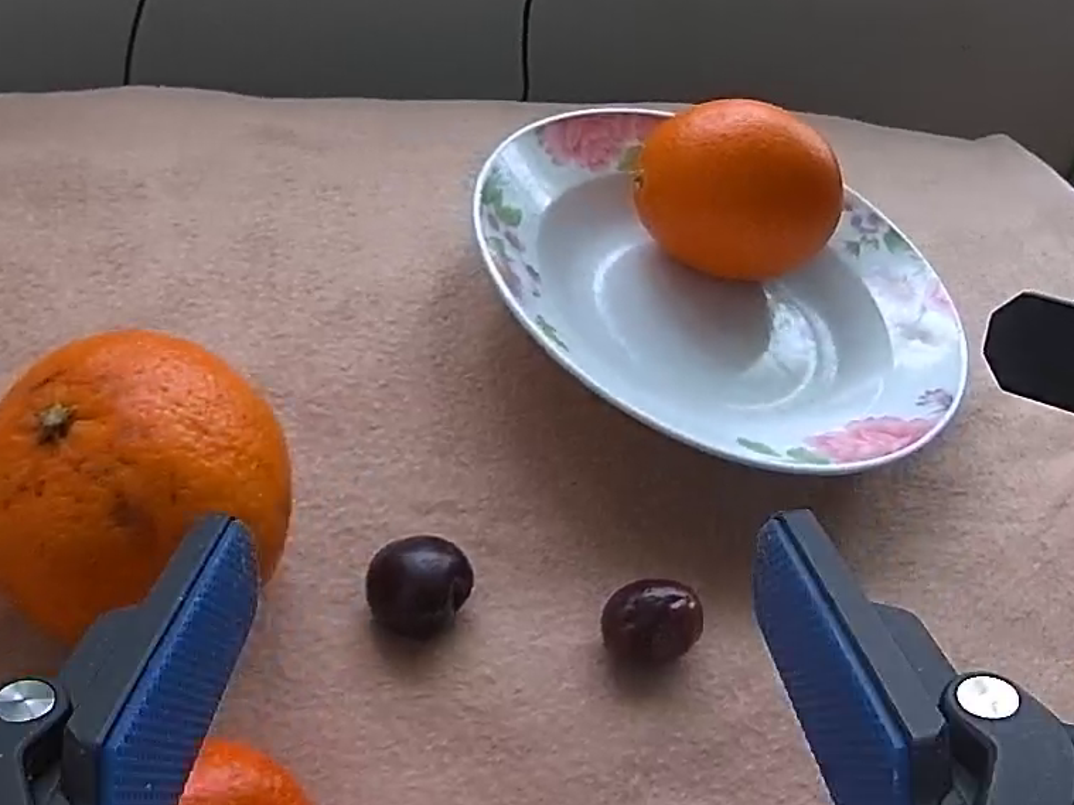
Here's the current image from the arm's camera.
[request] As the image shows it, is the big orange @ [116, 439] left or right of the dark purple grape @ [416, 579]?
[reply] left
[request] Does the width of the dark purple grape fall short of 0.043 meters?
[reply] yes
[request] To be placed on the big orange @ [116, 439], does the dark purple grape have to go down or up in the frame?
[reply] up
